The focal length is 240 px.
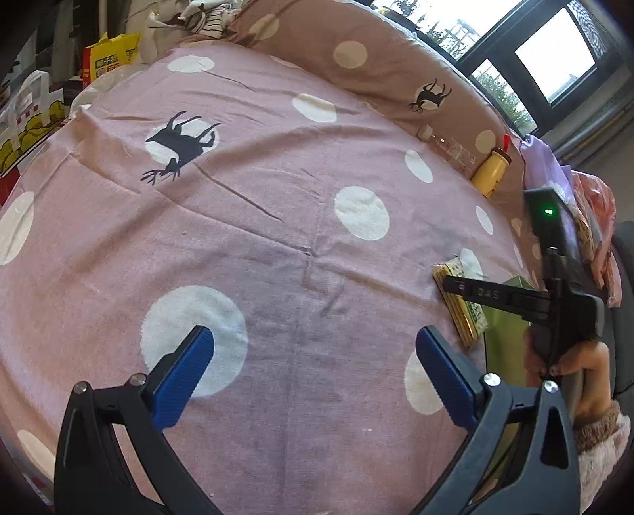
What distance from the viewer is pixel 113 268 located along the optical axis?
0.387 ft

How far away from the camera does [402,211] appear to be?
28.6cm

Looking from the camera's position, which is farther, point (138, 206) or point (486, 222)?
point (486, 222)

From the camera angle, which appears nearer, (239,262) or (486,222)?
(239,262)

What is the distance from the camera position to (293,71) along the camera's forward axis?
338 millimetres

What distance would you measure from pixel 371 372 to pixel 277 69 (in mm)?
451

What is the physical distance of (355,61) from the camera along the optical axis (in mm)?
384

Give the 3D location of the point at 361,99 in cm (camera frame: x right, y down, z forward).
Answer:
(8.9, -32.2, 40.9)

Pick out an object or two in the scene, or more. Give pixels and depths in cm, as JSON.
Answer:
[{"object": "brown dotted pillow", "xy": [357, 52], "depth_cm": 36.8}]

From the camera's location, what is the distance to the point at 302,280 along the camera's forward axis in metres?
0.185

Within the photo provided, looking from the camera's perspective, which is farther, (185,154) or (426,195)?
(426,195)

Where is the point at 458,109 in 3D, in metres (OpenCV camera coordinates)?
(0.341, -0.360, 0.429)

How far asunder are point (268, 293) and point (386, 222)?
15.9 centimetres

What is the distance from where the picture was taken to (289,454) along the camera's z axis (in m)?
0.119

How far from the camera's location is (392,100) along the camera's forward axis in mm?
441

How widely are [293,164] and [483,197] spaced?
52.1 cm

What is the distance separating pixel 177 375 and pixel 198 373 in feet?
0.059

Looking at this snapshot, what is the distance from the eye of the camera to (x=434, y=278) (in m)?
0.261
